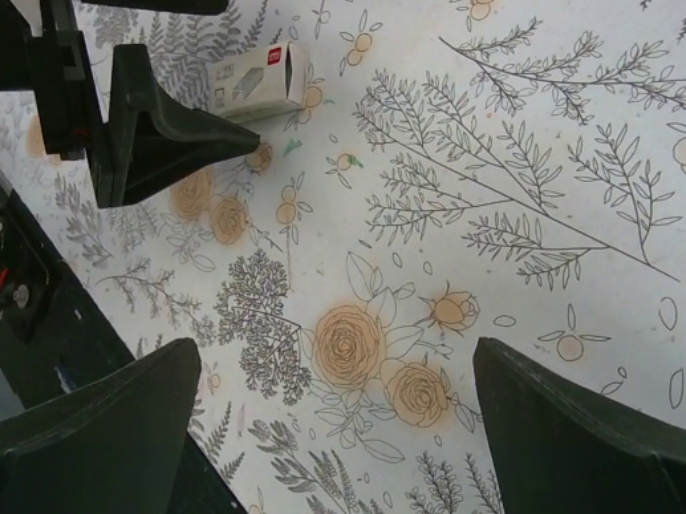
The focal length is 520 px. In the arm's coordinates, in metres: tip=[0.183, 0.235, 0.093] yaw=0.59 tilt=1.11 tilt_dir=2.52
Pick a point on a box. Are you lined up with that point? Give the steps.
Box: pixel (258, 84)
Going straight down, the gripper lands at: (449, 350)
Offset right in the picture ≈ -0.091 m
Offset up in the picture ≈ 0.133 m
Picture right, in the arm's axes = (cos(yaw), sin(yaw)) = (cos(0.59), sin(0.59)) = (0.831, 0.556)
Picture up, in the arm's axes = (-sin(yaw), cos(yaw)) = (-0.556, 0.831)
Move = offset right × picture right + offset up × picture up = -0.091 × (0.831, 0.556) + 0.133 × (-0.556, 0.831) = (-0.150, 0.060) m
Target = tip + move = (0.183, 0.235) + (-0.150, 0.060) = (0.033, 0.295) m
Distance to move = √((-0.150)² + 0.060²) = 0.162 m
Lined up (within 0.02 m)? 0.162 ≥ 0.02, so no
